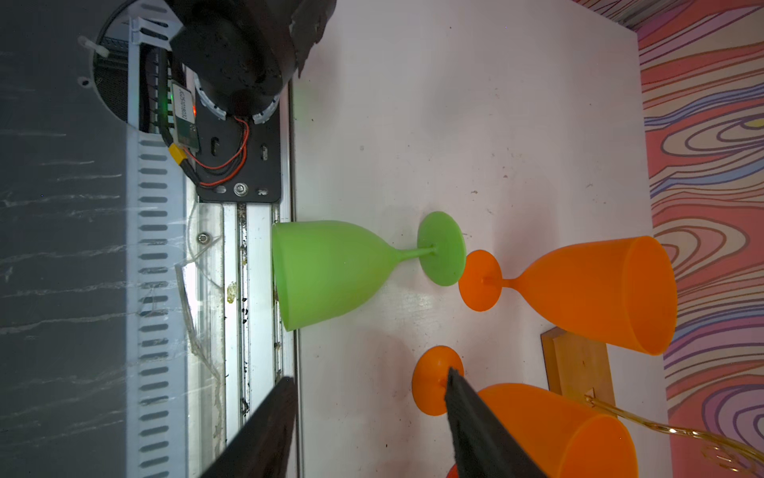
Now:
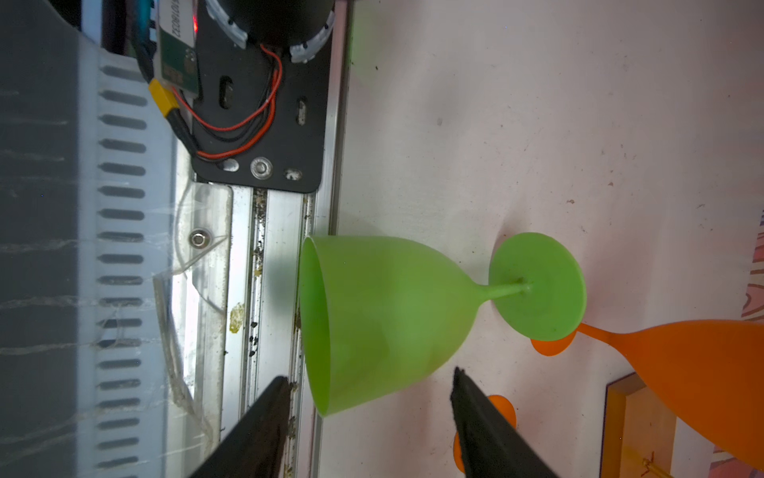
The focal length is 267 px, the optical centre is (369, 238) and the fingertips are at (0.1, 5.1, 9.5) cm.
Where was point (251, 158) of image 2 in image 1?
[233, 183]
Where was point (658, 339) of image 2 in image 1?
[535, 273]
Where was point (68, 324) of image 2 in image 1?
[121, 300]
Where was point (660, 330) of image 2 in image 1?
[534, 265]
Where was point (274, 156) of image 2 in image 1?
[249, 181]
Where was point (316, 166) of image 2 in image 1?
[277, 185]
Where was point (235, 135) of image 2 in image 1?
[223, 171]
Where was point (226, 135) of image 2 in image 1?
[216, 171]
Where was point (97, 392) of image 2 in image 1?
[139, 348]
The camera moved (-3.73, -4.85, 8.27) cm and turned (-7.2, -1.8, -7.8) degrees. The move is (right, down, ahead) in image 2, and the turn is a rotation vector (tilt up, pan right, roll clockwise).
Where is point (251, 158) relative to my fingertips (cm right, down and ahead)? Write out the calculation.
Same point in image 1: (233, 183)
Lens distortion: small
Corrected for the turn = (233, 183) rotated by (7.2, 1.8, 7.8) degrees = (250, 130)
Shift in y = 130 - 158 = -28 px
Pixels from centre = 130 - 238 = -108 px
Depth = (focal length * move down - pixels from centre * move ahead) / shift = (267 * (-4.85) - (-108) * 8.27) / (-28) = (-1294.95 - (-893.16)) / (-28) = -401.79 / (-28) = 14.3 cm
Right of the camera: about -6.3 cm
Down from the camera: about -4.0 cm
From the fingertips = (right, down, depth) - fingertips = (-6.3, -4.0, 14.3) - (0.1, 5.1, 9.5) = (-6.4, -9.1, 4.8) cm
Between the fingers? no
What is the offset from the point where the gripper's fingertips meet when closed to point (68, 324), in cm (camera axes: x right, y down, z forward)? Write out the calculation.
Same point in image 1: (121, 300)
Lens distortion: small
Corrected for the turn = (121, 300) rotated by (7.2, 1.8, 7.8) degrees = (136, 232)
Shift in y = 232 - 324 = -92 px
Pixels from centre = 232 - 238 = -6 px
Depth = (focal length * move down - pixels from centre * move ahead) / shift = (267 * (-4.85) - (-6) * 8.27) / (-92) = (-1294.95 - (-49.62)) / (-92) = -1245.33 / (-92) = 13.5 cm
Right of the camera: about -15.2 cm
Down from the camera: about 4.1 cm
From the fingertips = (right, down, depth) - fingertips = (-15.2, 4.1, 13.5) - (0.1, 5.1, 9.5) = (-15.3, -1.0, 4.0) cm
Between the fingers? no
